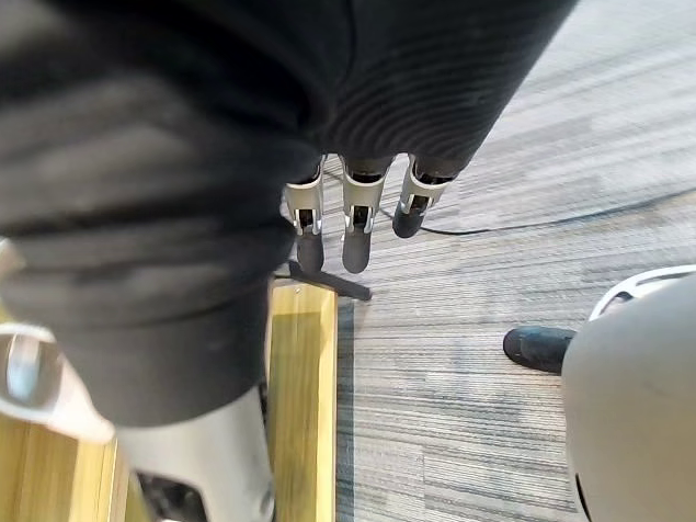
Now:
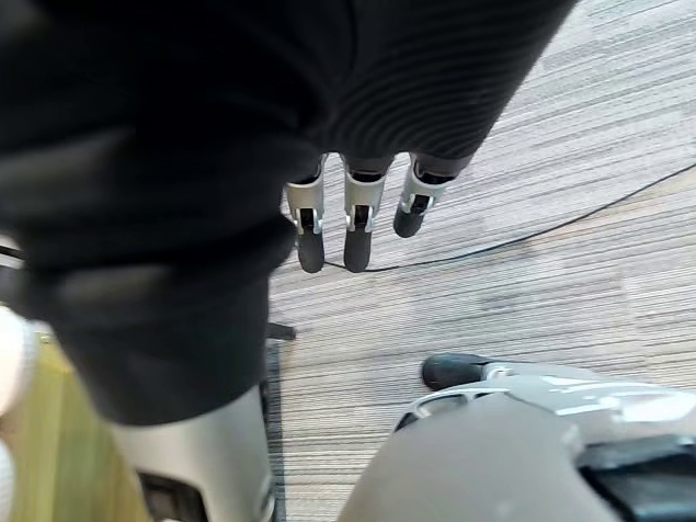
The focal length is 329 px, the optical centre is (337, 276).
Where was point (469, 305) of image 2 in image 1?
[569, 275]
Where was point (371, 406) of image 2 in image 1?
[444, 372]
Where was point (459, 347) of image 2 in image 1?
[553, 320]
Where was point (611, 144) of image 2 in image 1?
out of view
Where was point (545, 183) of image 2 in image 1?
[682, 136]
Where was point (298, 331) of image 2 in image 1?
[374, 292]
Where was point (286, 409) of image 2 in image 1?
[358, 366]
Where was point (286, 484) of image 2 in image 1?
[355, 434]
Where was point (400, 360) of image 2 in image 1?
[481, 329]
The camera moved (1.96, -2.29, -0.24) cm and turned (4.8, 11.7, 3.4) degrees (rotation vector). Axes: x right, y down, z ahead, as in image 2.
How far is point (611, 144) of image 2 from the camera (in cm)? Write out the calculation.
In image 1: out of view, so can't triangulate
Estimated depth ≈ 51.9 cm
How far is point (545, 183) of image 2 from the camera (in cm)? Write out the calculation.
In image 1: (682, 136)
Lens distortion: too large to triangulate
Estimated depth ≈ 54.5 cm
